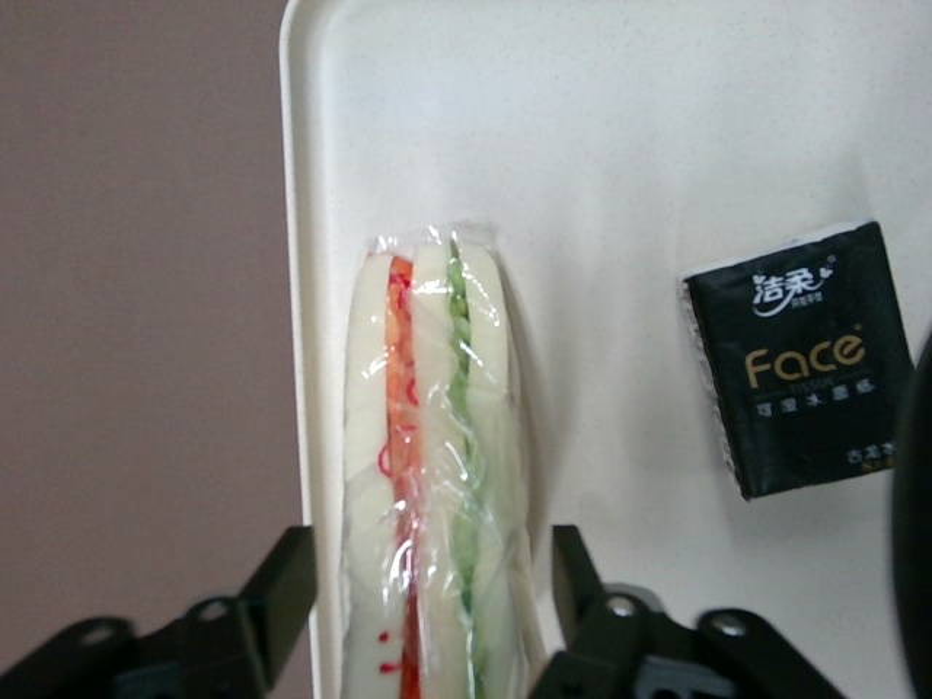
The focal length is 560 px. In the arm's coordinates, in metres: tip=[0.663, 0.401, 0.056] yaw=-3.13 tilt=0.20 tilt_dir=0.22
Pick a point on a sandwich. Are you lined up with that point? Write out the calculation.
Sandwich: pixel (434, 482)
Going straight down, the gripper lands at: (437, 543)
Gap right in the image ≈ -0.001 m
Gap up in the image ≈ 0.016 m
Image right, in the arm's axes = (cos(yaw), sin(yaw)) = (cos(-3.13), sin(-3.13)) = (-1.000, -0.012)
Image up, in the arm's axes = (-sin(yaw), cos(yaw)) = (0.012, -1.000)
Move = gap right * image right + gap up * image up = -0.001 * (-1.000, -0.012) + 0.016 * (0.012, -1.000) = (0.001, -0.016) m
New position = tip + move = (0.663, 0.401) + (0.001, -0.016) = (0.664, 0.385) m
Distance to move = sqrt(0.001^2 + (-0.016)^2) = 0.016 m
Lined up (within 0.02 m)? 0.016 < 0.02, so yes
